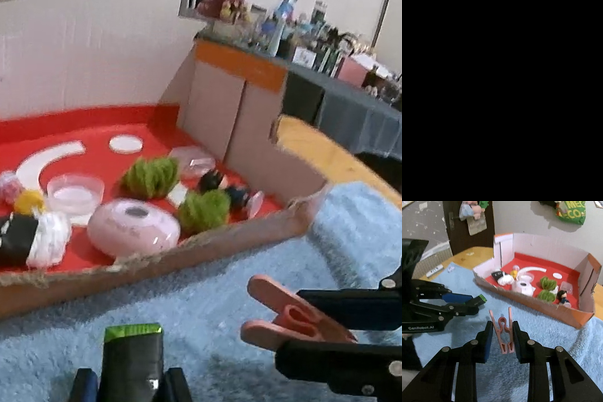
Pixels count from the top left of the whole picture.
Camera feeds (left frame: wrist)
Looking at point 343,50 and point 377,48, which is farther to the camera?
point 377,48

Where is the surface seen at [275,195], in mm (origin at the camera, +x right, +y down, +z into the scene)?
(65, -6, 296)

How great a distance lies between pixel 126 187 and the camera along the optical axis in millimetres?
270

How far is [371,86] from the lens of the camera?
152.0 cm

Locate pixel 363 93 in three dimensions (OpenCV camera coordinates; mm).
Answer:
(702, -491, 1329)

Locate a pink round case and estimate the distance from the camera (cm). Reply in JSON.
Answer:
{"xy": [132, 227], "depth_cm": 18.4}

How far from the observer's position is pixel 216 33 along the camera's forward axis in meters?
1.332

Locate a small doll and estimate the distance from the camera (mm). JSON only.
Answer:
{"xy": [234, 192], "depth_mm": 257}

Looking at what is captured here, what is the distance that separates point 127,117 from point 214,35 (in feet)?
3.663

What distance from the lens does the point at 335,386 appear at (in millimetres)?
103

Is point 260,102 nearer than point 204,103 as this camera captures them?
Yes

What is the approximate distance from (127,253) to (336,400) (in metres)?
0.143

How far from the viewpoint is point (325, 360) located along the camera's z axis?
108 millimetres

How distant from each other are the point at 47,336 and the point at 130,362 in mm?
68

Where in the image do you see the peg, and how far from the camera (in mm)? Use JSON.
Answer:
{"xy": [275, 295], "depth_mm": 141}

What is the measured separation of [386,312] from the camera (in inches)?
5.18

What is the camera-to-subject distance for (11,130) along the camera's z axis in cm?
28.6

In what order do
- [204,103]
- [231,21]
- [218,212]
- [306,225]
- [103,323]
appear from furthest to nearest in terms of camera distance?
[231,21] > [204,103] > [306,225] > [218,212] > [103,323]

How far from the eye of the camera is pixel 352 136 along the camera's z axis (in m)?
1.071

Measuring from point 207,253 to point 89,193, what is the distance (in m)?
0.102

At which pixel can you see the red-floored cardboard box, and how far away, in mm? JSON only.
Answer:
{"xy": [72, 289], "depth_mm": 156}
